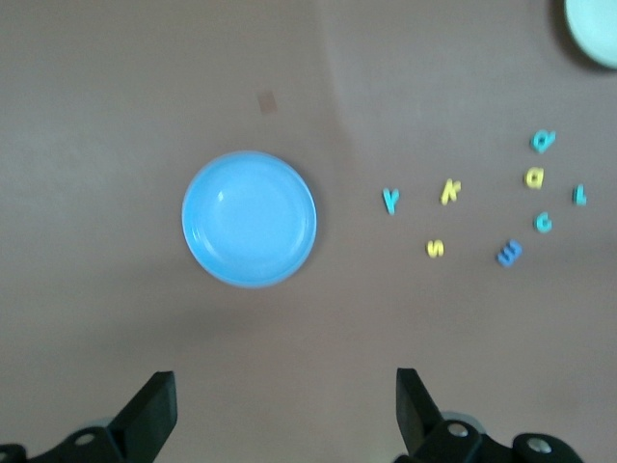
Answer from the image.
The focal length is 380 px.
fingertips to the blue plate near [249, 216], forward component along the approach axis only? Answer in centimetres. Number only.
40.9

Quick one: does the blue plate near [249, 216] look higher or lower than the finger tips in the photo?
higher

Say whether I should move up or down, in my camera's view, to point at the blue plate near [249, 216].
up

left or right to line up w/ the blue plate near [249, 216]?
left

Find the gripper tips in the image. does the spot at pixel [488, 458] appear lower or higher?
lower

